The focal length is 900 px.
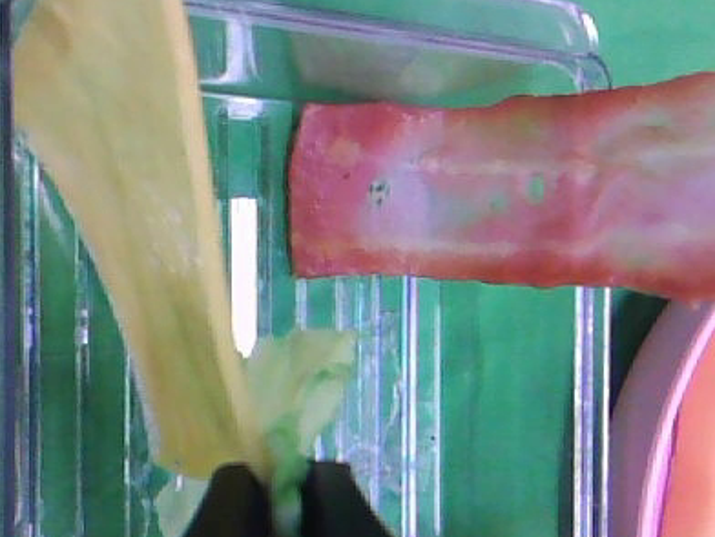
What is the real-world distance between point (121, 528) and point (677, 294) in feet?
0.42

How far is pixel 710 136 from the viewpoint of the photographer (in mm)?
186

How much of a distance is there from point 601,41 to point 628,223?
9.9cm

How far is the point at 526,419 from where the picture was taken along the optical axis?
26.2cm

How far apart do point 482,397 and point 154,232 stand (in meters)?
0.15

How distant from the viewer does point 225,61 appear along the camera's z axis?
206 mm

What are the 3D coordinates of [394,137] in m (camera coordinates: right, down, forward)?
(0.009, -0.032, 0.227)

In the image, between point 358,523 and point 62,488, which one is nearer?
point 358,523

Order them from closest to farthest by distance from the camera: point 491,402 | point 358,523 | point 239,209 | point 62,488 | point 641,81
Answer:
point 358,523 → point 62,488 → point 239,209 → point 491,402 → point 641,81

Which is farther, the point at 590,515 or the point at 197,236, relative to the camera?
the point at 590,515

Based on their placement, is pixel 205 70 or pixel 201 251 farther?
pixel 205 70

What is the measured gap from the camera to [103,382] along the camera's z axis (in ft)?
0.63

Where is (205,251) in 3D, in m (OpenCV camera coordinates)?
(-0.020, -0.002, 0.117)

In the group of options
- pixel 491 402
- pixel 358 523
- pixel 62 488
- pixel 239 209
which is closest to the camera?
pixel 358 523

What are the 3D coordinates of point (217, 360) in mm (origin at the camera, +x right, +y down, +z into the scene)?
(-18, 12, 116)

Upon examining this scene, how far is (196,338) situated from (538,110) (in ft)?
0.41

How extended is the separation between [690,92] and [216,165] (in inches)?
3.97

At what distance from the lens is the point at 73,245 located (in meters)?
0.19

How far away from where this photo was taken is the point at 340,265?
22.2 cm

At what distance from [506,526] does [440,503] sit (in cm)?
2.6

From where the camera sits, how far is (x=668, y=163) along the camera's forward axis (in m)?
0.19

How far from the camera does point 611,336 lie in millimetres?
279

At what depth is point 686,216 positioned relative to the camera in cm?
19.0
